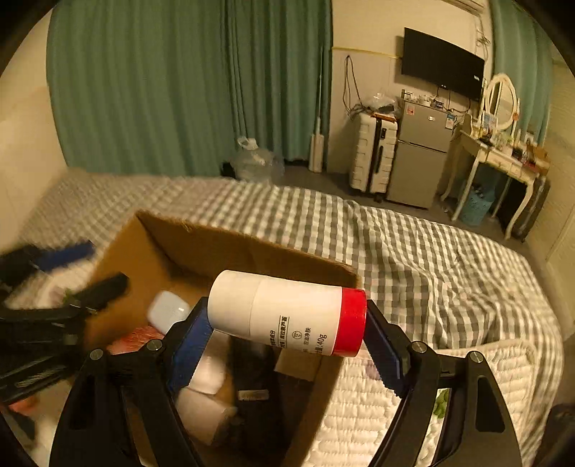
1. Estimate how far from the lens pixel <176, 371> is. Reply in plain English.
The camera is 6.2 cm from pixel <176, 371>.
2. Does the gap between the lens and pixel <386, 369> exceed 5 cm? (yes/no)
yes
3. How far away from the viewer does pixel <360, 125> sit? Reply in plain English.
Close to 127.2 cm.
4. Guess how far pixel <193, 356> is from the lens. Reply in plain English.
It's 8.1 cm away.
5. Is the camera more than 12 cm away from pixel <158, 321>? (yes/no)
yes
6. How much more remote from the camera is pixel <180, 92> than pixel <265, 207>? Reply in plain English.
Estimated 79.4 cm.
